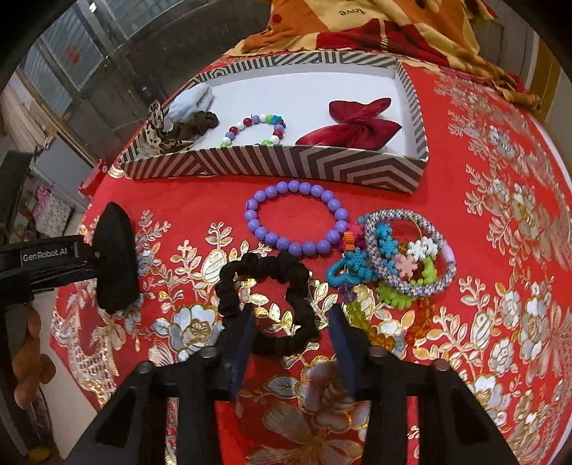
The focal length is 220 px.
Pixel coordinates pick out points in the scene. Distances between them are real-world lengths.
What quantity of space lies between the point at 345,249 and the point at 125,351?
0.667 ft

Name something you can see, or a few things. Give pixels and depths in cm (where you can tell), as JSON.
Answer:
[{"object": "red bow", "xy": [352, 123], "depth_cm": 15.6}, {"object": "brown scrunchie", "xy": [195, 123], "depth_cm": 21.7}, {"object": "black scrunchie", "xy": [266, 304], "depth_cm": 13.9}, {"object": "leopard scrunchie", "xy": [157, 132], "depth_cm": 21.1}, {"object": "striped tray", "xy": [271, 166], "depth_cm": 16.1}, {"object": "multicolour bead bracelet", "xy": [254, 130]}]

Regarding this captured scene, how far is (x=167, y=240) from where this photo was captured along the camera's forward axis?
0.177 meters

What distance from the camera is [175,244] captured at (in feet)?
0.567

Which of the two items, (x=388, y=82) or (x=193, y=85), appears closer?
(x=388, y=82)

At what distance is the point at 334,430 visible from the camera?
0.099 meters

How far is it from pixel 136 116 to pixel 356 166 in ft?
4.617

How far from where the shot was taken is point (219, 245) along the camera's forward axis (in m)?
0.162

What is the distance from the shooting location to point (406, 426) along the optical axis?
0.132 ft

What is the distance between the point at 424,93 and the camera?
0.199 m

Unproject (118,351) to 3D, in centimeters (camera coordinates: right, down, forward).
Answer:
(-16.0, 9.1, 14.7)

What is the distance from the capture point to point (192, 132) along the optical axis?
21.7 cm

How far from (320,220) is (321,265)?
3.3cm

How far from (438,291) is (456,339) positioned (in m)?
0.043

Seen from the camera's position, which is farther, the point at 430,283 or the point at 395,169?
the point at 395,169

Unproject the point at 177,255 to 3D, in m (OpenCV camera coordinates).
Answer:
(-0.093, 0.001, 0.168)

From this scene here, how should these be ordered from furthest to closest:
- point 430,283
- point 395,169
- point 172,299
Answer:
1. point 172,299
2. point 395,169
3. point 430,283

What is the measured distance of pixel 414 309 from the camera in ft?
0.387
